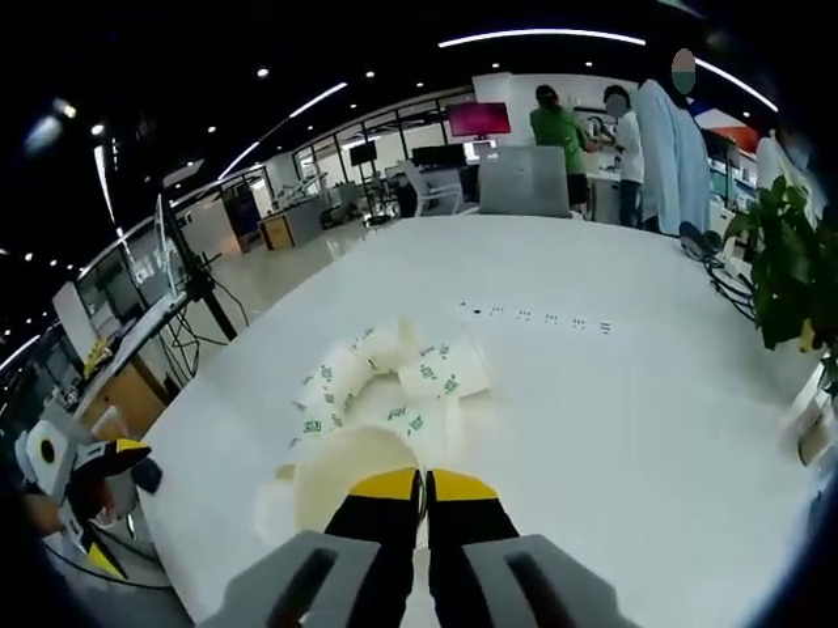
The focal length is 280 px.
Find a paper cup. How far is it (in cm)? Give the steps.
Position in the image: (449, 369)
Edge pixels: (402, 387), (480, 361)
Apparent size = √((480 - 402)² + (387 - 361)²) = 82 px
True size ≈ 8.1 cm
Depth = focal length × true size / apparent size = 280 × 8.1 / 82 = 27.7 cm
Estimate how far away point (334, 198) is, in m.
4.651
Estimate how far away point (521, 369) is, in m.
0.318
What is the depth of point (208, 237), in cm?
457.5
